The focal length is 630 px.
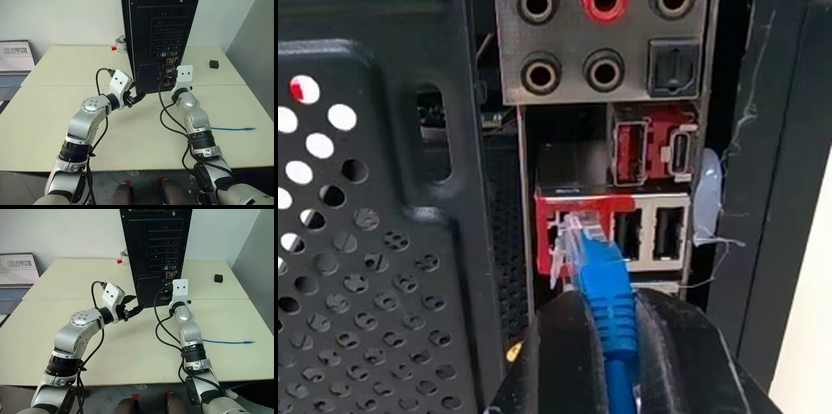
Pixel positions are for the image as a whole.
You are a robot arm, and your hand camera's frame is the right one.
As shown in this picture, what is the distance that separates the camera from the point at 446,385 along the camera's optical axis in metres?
0.147

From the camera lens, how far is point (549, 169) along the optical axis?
13.2 centimetres

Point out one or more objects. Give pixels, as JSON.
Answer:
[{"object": "blue ethernet cable", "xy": [610, 302]}]

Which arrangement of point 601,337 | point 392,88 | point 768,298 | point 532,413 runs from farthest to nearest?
point 768,298, point 392,88, point 601,337, point 532,413

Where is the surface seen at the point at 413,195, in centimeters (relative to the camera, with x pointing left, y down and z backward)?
(2.8, -0.2, -12.2)

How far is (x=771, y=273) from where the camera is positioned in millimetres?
137

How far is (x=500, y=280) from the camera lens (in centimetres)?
13.9

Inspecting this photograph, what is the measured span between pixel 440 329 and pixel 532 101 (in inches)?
2.19

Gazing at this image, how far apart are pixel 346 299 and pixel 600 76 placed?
71 millimetres

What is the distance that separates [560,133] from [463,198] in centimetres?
2.6

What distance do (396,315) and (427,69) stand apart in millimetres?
55

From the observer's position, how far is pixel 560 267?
0.435 feet

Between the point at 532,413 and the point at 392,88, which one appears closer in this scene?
the point at 532,413

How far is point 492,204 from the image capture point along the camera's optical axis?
13.1 cm

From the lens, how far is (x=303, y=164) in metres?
0.116

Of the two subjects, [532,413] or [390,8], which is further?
[390,8]

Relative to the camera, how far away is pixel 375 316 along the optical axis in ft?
0.443

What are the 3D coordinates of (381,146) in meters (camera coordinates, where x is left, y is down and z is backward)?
(0.032, -0.011, -0.115)
